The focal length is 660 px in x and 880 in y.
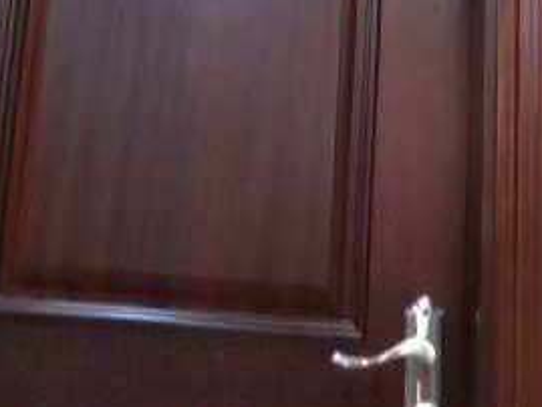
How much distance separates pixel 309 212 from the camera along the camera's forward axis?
29.81 inches

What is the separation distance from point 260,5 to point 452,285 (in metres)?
0.339

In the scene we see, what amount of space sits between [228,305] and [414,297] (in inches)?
8.22

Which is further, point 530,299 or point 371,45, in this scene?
point 371,45

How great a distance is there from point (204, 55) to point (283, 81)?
0.097m

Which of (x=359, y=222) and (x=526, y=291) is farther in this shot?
(x=359, y=222)

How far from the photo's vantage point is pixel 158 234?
775 millimetres

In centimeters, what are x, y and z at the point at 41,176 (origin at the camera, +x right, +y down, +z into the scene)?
(-25.6, -2.2, 80.2)

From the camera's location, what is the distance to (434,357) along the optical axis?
0.686 metres

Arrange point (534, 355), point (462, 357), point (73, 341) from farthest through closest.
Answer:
point (73, 341)
point (462, 357)
point (534, 355)

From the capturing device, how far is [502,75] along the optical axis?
2.145 ft

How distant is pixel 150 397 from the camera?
74.7 centimetres

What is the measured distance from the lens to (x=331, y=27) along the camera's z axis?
789 mm

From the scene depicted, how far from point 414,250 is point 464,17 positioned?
0.730 ft

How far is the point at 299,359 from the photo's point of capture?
0.733 m

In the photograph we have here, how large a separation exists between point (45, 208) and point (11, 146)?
0.071 meters

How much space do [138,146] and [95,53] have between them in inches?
3.99

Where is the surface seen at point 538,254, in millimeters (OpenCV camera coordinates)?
(262, 38, 608)

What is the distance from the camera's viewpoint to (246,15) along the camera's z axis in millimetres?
806

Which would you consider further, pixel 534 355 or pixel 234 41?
pixel 234 41

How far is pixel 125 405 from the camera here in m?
0.749

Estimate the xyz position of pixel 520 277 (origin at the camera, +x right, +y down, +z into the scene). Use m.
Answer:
(0.244, 0.054, 0.609)

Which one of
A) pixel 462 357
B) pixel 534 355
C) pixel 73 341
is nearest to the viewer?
pixel 534 355
